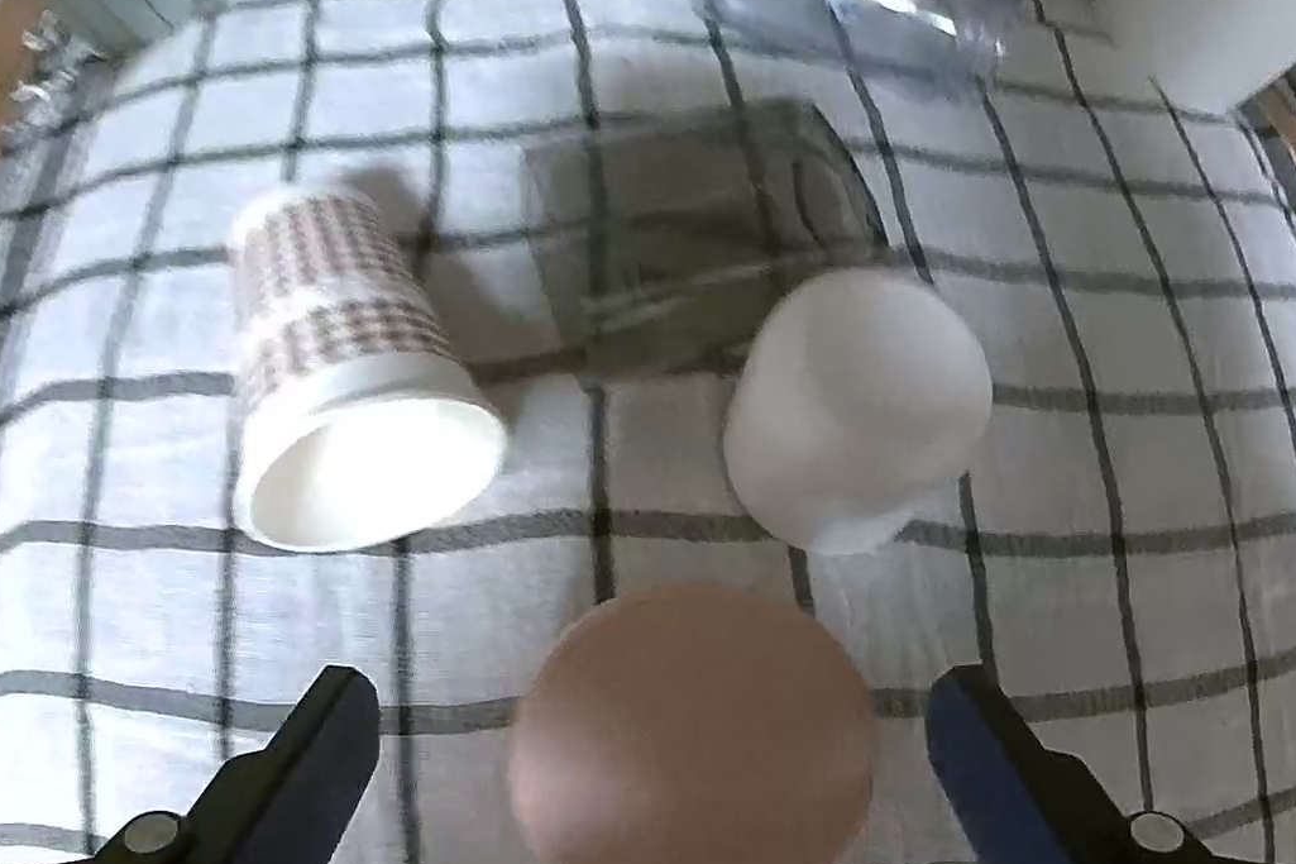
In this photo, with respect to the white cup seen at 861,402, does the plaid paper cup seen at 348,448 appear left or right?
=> Left.
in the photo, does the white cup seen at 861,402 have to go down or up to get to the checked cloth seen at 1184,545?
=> Down.
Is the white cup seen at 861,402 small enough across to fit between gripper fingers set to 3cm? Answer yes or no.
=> No.
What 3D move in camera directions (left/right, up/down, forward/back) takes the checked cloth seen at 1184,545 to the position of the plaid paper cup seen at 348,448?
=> Left by 28.0cm, up by 3.4cm and back by 2.4cm.
